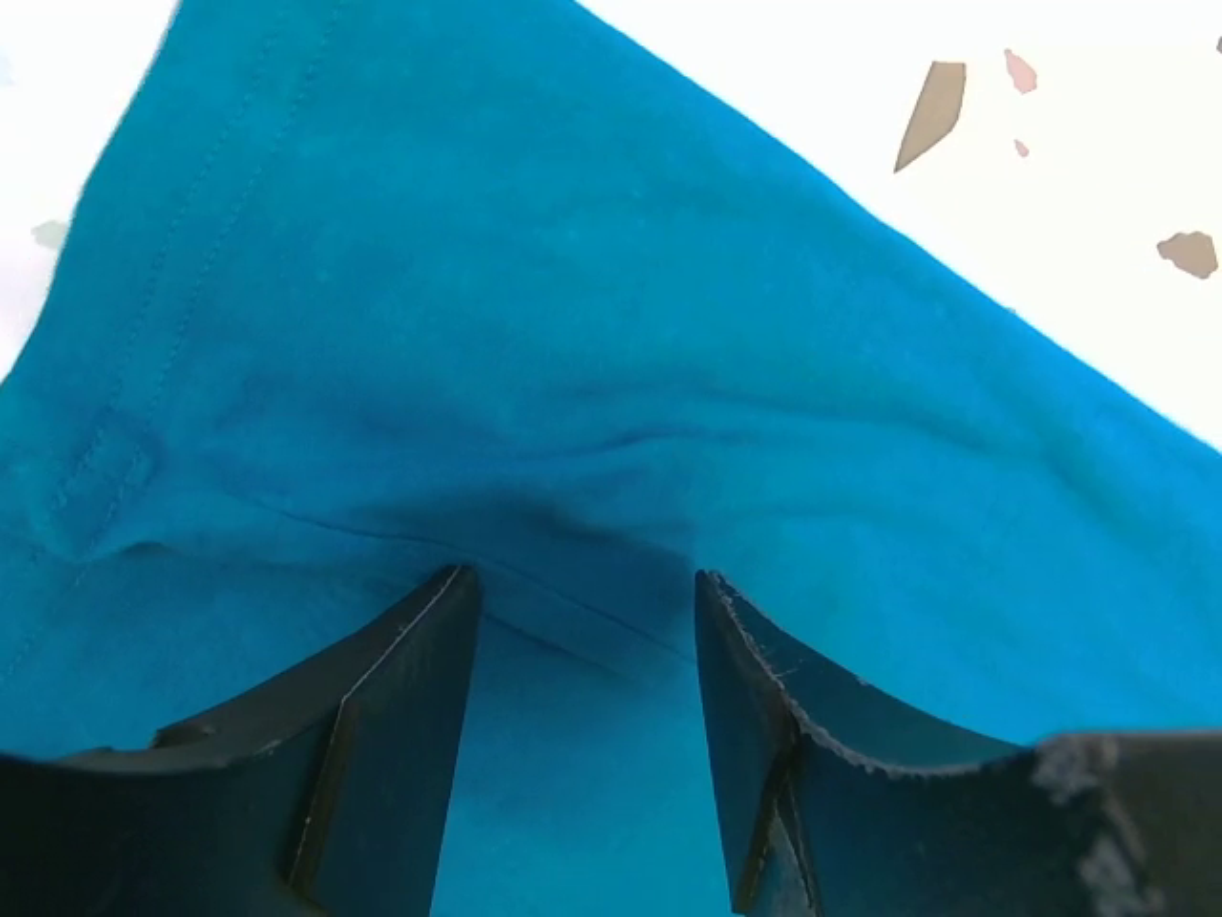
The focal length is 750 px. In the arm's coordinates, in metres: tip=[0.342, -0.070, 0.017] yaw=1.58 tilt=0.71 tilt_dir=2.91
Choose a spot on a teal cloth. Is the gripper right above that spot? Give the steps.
Teal cloth: at (575, 344)
Where the gripper would land: (575, 574)
Error right in the image ~ 0.000 m
Error up in the image ~ 0.048 m
Image right, in the arm's axes = (cos(yaw), sin(yaw)) = (cos(1.58), sin(1.58)) = (-0.009, 1.000)
Image up, in the arm's axes = (-sin(yaw), cos(yaw)) = (-1.000, -0.009)
Move = error right * image right + error up * image up = 0.000 * (-0.009, 1.000) + 0.048 * (-1.000, -0.009) = (-0.048, 0.000) m
Goal = tip + move = (0.342, -0.070) + (-0.048, 0.000) = (0.294, -0.070) m
Length of the move = sqrt((-0.048)**2 + 0.000**2) = 0.048 m
Lined up (within 0.02 m)? 0.048 >= 0.02, so no
